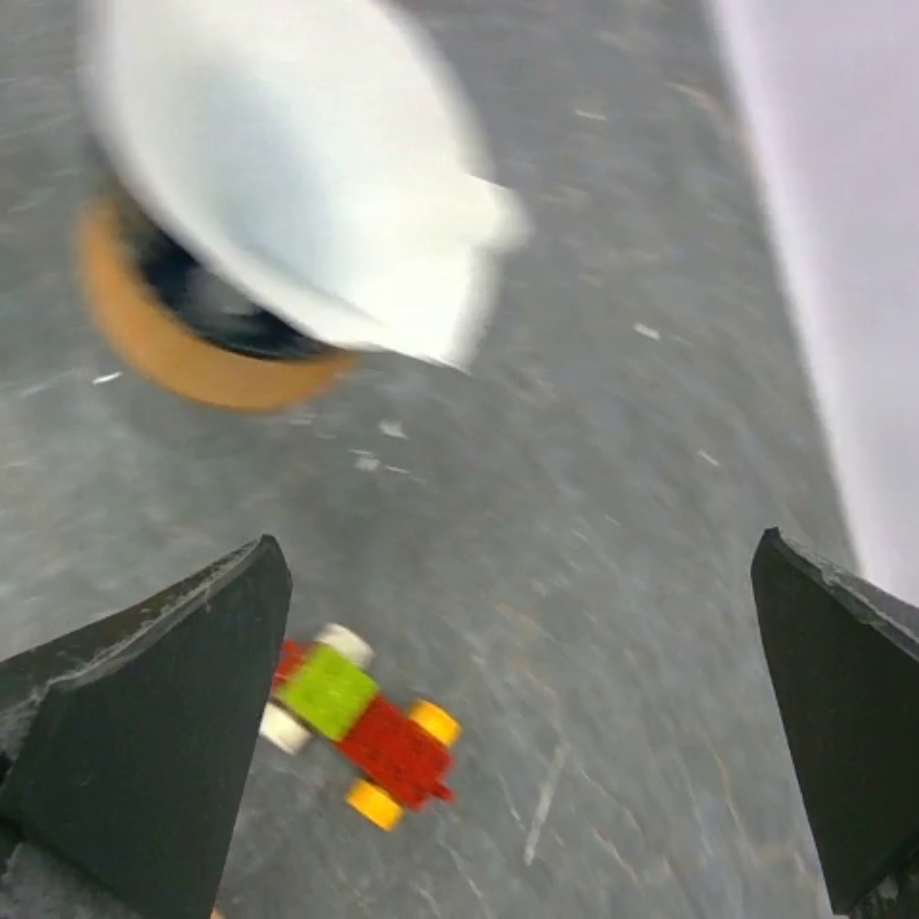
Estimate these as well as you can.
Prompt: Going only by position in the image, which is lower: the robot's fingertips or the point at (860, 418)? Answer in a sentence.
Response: In the image, the robot's fingertips appear lower than the point at (860, 418).

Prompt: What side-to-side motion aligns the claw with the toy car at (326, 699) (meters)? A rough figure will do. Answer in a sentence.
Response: Lining my fingers up with the toy car at (326, 699) takes a sideways move of 0.09 m to the left.

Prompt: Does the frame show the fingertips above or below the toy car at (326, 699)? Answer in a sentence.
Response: The fingertips appear above the toy car at (326, 699) in the frame.

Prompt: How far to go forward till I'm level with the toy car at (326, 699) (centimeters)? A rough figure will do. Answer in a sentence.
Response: For the fingertips to be even with the toy car at (326, 699), the arm must advance 7 cm.

